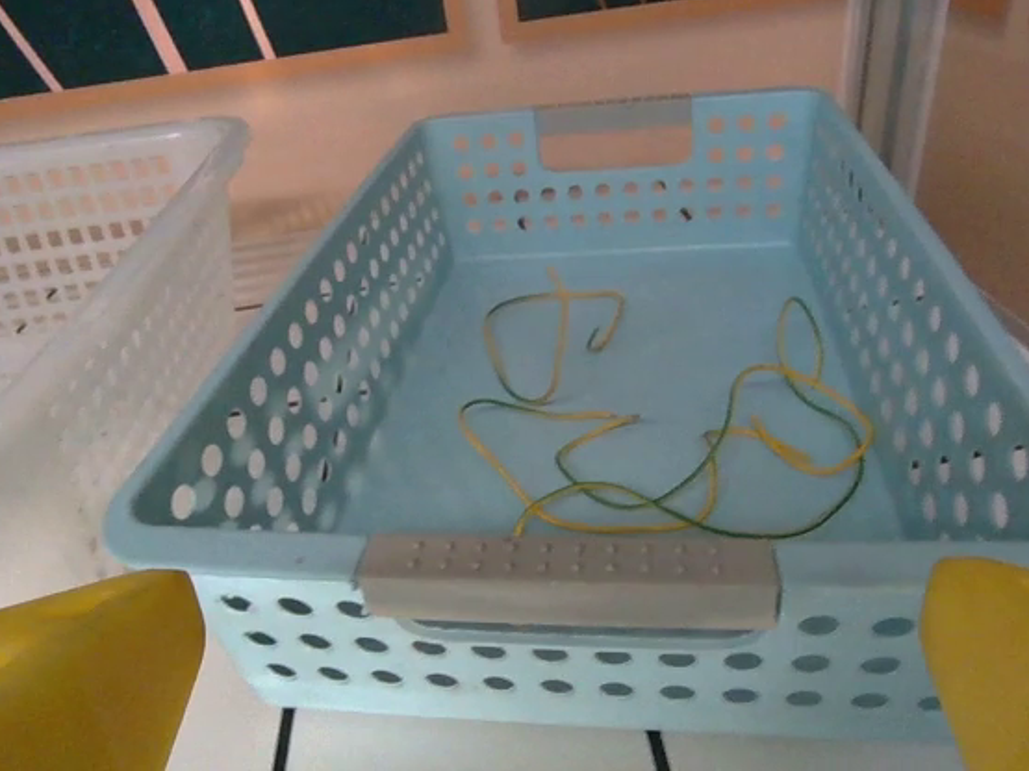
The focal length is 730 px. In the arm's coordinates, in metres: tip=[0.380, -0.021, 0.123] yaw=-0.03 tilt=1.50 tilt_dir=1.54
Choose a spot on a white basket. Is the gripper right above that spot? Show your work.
White basket: pixel (76, 252)
Where the gripper would land: below the picture
Gap right in the picture ≈ -0.244 m
Gap up in the picture ≈ 0.277 m
Picture right, in the arm's axes = (cos(yaw), sin(yaw)) = (cos(-0.03), sin(-0.03)) = (1.000, -0.030)
Picture up, in the arm's axes = (-sin(yaw), cos(yaw)) = (0.030, 1.000)
Move = gap right * picture right + gap up * picture up = -0.244 * (1.000, -0.030) + 0.277 * (0.030, 1.000) = (-0.236, 0.284) m
Target = tip + move = (0.380, -0.021) + (-0.236, 0.284) = (0.144, 0.263) m
Length of the move = sqrt((-0.236)^2 + 0.284^2) = 0.369 m
Lined up (within 0.02 m)? 0.369 >= 0.02, so no
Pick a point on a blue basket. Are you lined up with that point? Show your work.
Blue basket: pixel (568, 582)
Where the gripper would land: below the picture
Gap right in the picture ≈ -0.001 m
Gap up in the picture ≈ 0.030 m
Picture right, in the arm's axes = (cos(yaw), sin(yaw)) = (cos(-0.03), sin(-0.03)) = (1.000, -0.030)
Picture up, in the arm's axes = (-sin(yaw), cos(yaw)) = (0.030, 1.000)
Move = gap right * picture right + gap up * picture up = -0.001 * (1.000, -0.030) + 0.030 * (0.030, 1.000) = (0.000, 0.030) m
Target = tip + move = (0.380, -0.021) + (0.000, 0.030) = (0.380, 0.009) m
Length of the move = sqrt(0.000^2 + 0.030^2) = 0.030 m
Lined up (within 0.02 m)? 0.030 >= 0.02, so no
